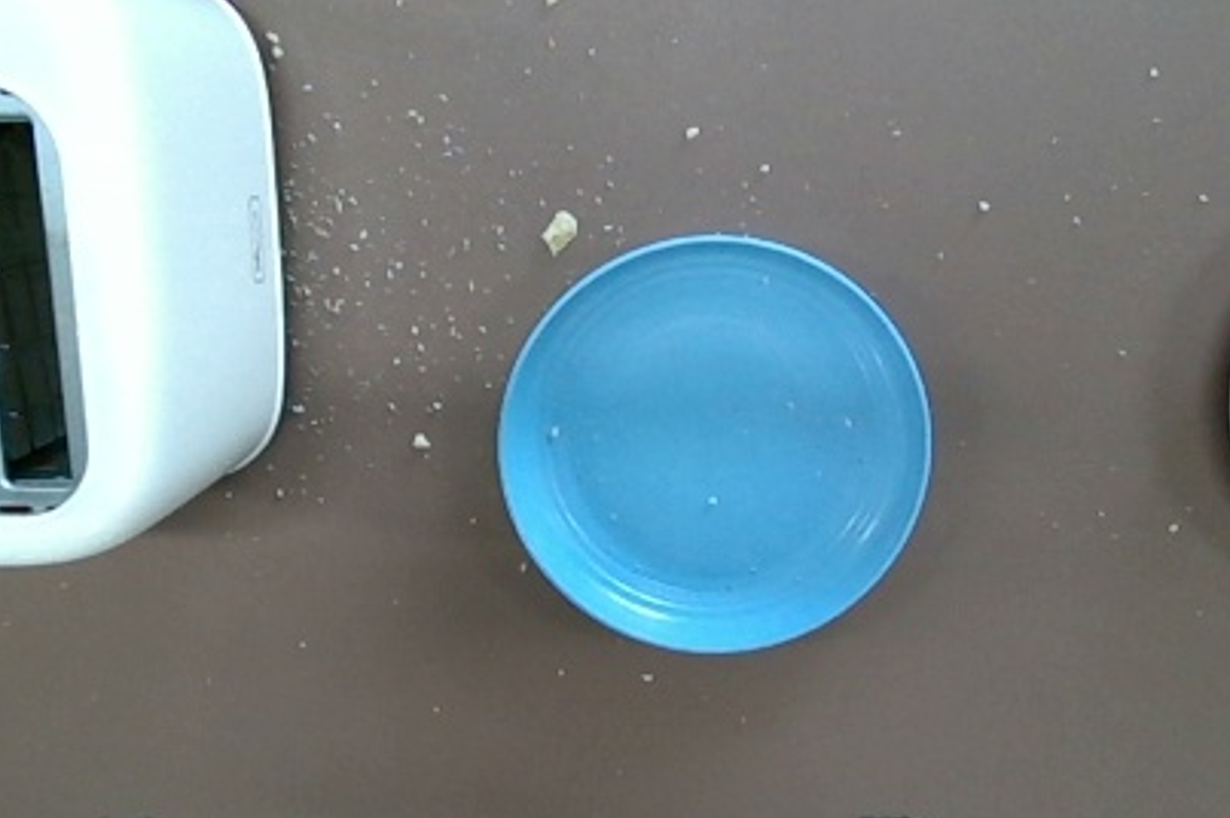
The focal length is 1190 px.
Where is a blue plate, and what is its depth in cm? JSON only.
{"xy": [715, 407], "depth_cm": 55.8}
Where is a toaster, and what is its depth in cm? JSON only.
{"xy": [77, 108], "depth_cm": 39.2}
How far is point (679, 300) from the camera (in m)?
0.545
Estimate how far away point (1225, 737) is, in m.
0.586
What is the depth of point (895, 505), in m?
0.552
